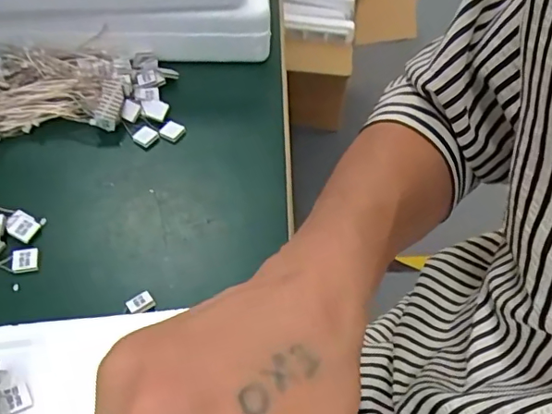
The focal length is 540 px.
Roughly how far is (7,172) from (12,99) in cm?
6.1

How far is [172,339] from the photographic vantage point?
0.175 m

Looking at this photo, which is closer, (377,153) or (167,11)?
(377,153)

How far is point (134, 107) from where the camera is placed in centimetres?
43.2

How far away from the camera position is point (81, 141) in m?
0.424

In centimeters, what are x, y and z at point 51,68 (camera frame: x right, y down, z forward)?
(-18.2, -11.2, 43.3)

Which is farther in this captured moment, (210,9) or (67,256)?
(210,9)

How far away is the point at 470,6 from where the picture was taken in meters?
0.310

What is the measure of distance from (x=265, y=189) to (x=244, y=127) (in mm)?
65

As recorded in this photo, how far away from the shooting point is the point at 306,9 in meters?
1.216

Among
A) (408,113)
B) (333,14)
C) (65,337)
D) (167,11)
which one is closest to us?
(65,337)

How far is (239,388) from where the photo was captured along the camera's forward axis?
0.161m

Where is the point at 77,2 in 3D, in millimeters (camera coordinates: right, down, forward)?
(-156, -160, 418)

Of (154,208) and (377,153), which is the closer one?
(377,153)

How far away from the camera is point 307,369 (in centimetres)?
17.2

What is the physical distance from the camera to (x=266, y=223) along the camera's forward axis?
0.404 m

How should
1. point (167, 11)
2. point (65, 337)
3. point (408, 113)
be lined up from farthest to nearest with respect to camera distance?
point (167, 11)
point (408, 113)
point (65, 337)

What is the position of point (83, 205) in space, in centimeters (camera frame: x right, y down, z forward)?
(-13.9, -0.1, 38.7)

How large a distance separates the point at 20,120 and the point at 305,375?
13.37 inches

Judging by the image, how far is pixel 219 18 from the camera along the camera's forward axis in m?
0.450

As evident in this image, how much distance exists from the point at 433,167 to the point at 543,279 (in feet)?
0.312

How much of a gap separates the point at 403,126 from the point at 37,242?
0.253m

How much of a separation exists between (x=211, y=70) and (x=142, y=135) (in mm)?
101
